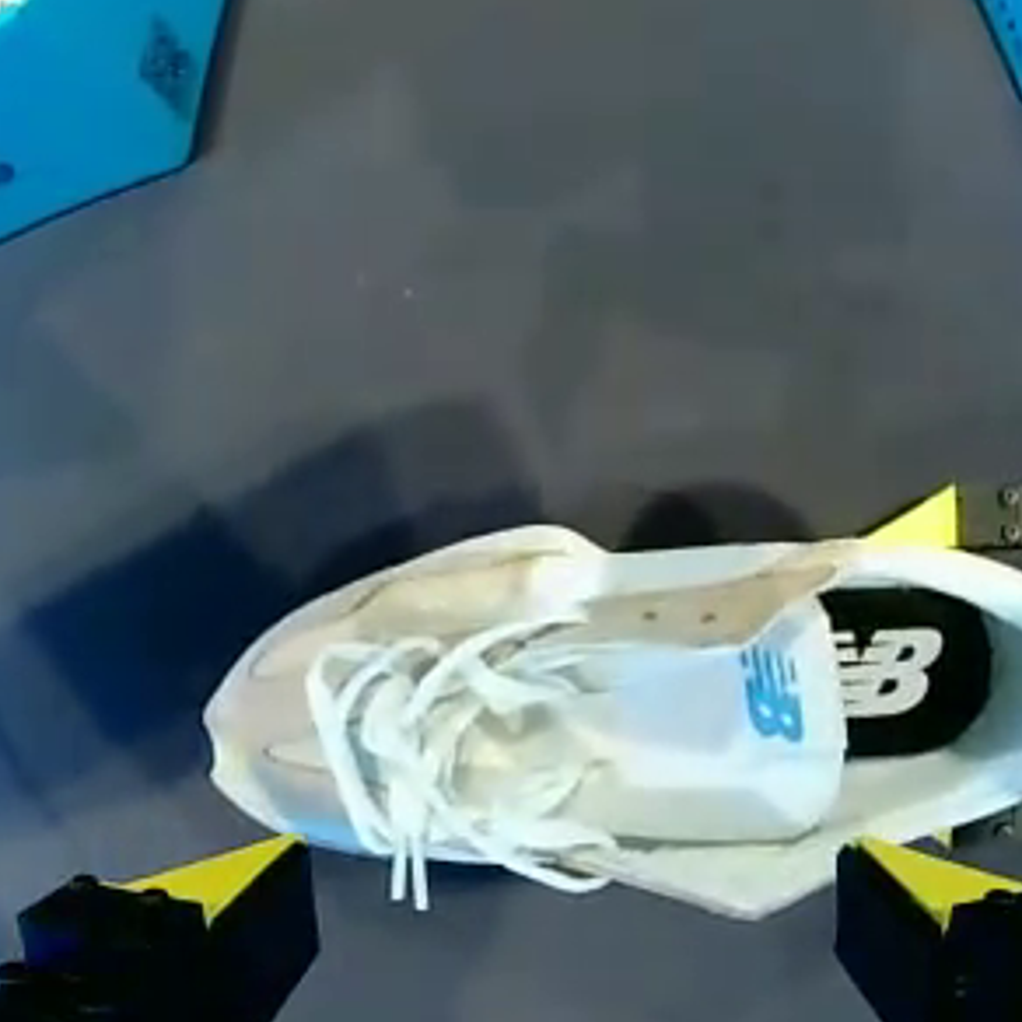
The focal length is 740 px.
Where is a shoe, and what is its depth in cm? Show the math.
Pixel: (568, 712)
Endpoints: (660, 889), (668, 553)
Apparent size = √((668 - 660)² + (889 - 553)²) = 336 px
Actual size ≈ 8.9 cm
Depth = focal length · actual size / apparent size = 740 · 8.9 / 336 = 19.6 cm
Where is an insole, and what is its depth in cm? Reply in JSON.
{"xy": [911, 642], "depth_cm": 22.7}
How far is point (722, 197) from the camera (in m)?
0.270
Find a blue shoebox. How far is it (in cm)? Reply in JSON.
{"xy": [103, 26], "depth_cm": 19.4}
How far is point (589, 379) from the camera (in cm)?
27.3
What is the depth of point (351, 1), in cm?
28.2
